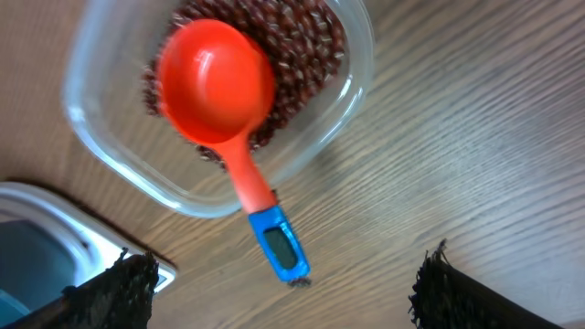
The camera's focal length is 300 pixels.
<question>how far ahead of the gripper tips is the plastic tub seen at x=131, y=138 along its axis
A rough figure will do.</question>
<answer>About 17 centimeters</answer>
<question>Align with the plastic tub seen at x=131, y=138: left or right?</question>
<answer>Left</answer>
